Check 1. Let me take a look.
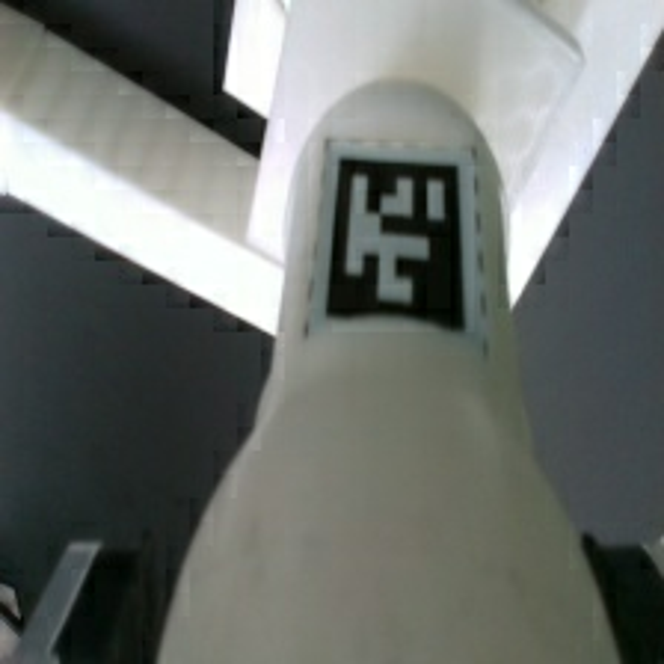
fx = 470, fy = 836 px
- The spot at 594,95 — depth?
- The spot at 594,95 sits about 12.8 centimetres away.
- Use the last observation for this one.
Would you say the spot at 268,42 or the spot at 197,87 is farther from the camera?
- The spot at 197,87 sits farther back.
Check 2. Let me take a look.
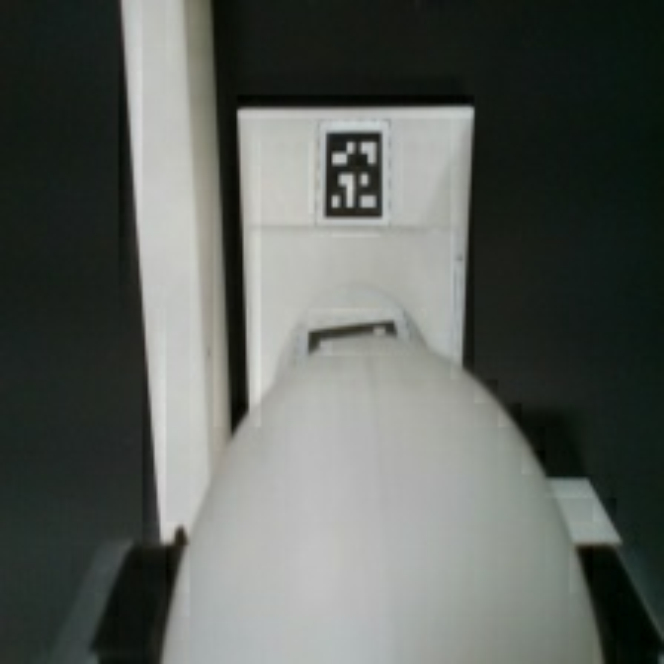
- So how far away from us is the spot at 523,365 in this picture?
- Approximately 19.0 centimetres.
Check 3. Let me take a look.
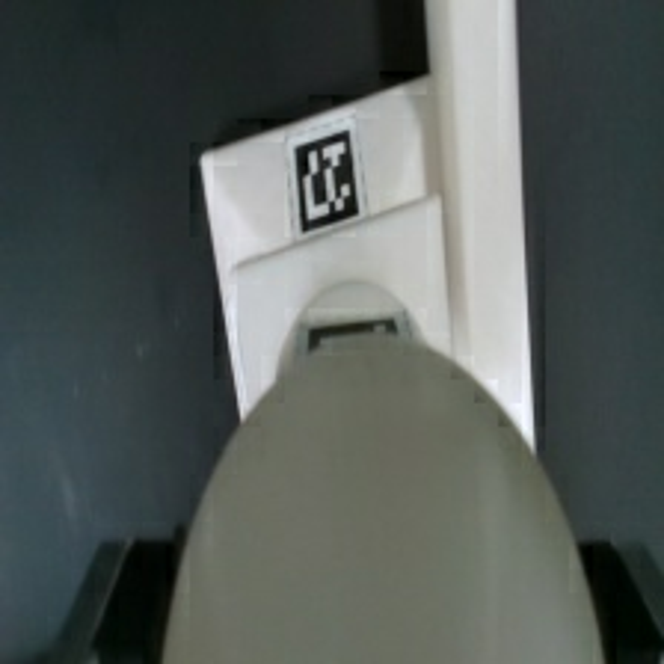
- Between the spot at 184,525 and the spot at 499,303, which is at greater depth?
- The spot at 184,525 is the farther one.
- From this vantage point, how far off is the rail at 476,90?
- Around 14.6 centimetres.
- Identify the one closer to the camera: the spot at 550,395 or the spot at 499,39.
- Should be the spot at 499,39.
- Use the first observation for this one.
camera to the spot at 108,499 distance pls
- Approximately 28.4 centimetres.
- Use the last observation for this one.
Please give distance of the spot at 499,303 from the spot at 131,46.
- It's about 13.8 centimetres.
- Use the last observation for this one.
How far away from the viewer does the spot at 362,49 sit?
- Roughly 17.2 centimetres from the viewpoint.
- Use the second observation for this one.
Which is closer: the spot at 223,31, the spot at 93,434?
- The spot at 223,31.
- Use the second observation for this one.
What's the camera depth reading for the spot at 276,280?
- The camera is 17.7 centimetres from the spot at 276,280.
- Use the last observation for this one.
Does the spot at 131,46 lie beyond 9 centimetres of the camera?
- Yes.
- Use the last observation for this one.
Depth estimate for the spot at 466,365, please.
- Somewhere near 16.5 centimetres.
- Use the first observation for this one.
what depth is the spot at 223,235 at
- That's 15.3 centimetres.
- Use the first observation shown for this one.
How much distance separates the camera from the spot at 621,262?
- 19.1 centimetres from the camera.
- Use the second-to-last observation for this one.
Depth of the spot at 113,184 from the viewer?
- 18.5 centimetres or so.
